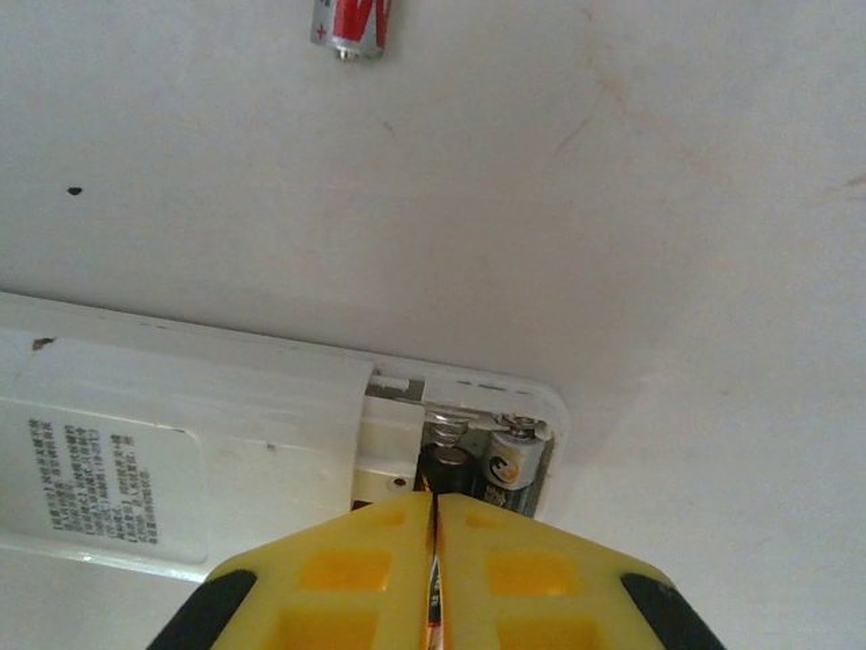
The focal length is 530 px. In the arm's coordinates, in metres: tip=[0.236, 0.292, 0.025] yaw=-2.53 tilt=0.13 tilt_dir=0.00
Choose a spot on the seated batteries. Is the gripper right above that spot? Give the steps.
Seated batteries: at (516, 462)
Going straight down, the gripper lands at: (445, 469)
Error right in the picture ≈ 0.013 m
Error up in the picture ≈ 0.012 m
Picture right, in the arm's axes = (cos(yaw), sin(yaw)) = (cos(-2.53), sin(-2.53)) = (-0.819, -0.574)
Picture up, in the arm's axes = (-sin(yaw), cos(yaw)) = (0.574, -0.819)
Move = error right × picture right + error up × picture up = 0.013 × (-0.819, -0.574) + 0.012 × (0.574, -0.819) = (-0.004, -0.017) m
Goal = tip + move = (0.236, 0.292) + (-0.004, -0.017) = (0.232, 0.275) m
Distance to move = √((-0.004)² + (-0.017)²) = 0.017 m
Lined up (within 0.02 m)? 0.017 < 0.02, so yes
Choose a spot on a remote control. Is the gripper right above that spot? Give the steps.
Remote control: at (176, 447)
Going straight down, the gripper lands at: (445, 469)
Error right in the picture ≈ -0.043 m
Error up in the picture ≈ 0.013 m
Picture right, in the arm's axes = (cos(yaw), sin(yaw)) = (cos(-2.53), sin(-2.53)) = (-0.819, -0.574)
Picture up, in the arm's axes = (-sin(yaw), cos(yaw)) = (0.574, -0.819)
Move = error right × picture right + error up × picture up = -0.043 × (-0.819, -0.574) + 0.013 × (0.574, -0.819) = (0.043, 0.014) m
Goal = tip + move = (0.236, 0.292) + (0.043, 0.014) = (0.279, 0.306) m
Distance to move = √(0.043² + 0.014²) = 0.045 m
Lined up (within 0.02 m)? 0.045 ≥ 0.02, so no
